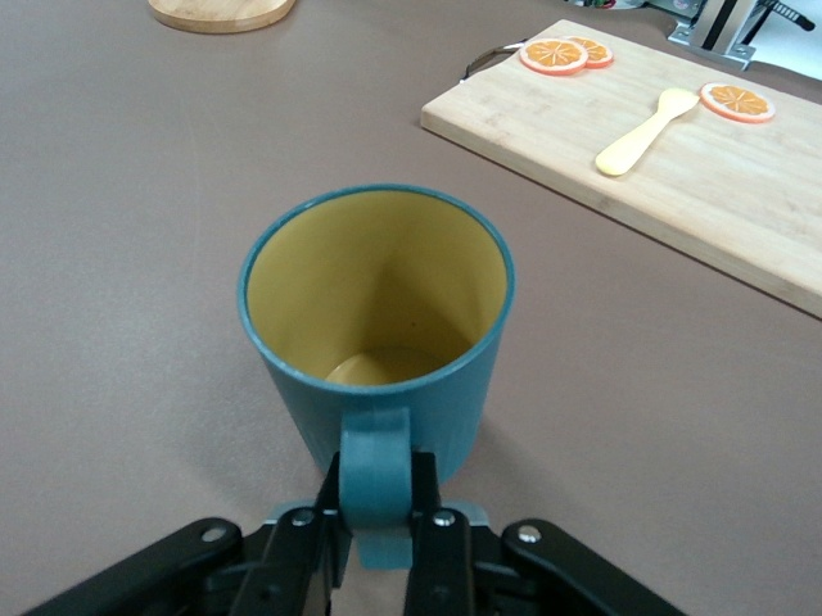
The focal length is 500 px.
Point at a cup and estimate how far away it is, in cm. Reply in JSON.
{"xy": [375, 295], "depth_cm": 20.3}
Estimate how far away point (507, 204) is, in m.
0.333
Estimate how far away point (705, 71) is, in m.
0.443
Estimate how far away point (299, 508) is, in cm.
12.3
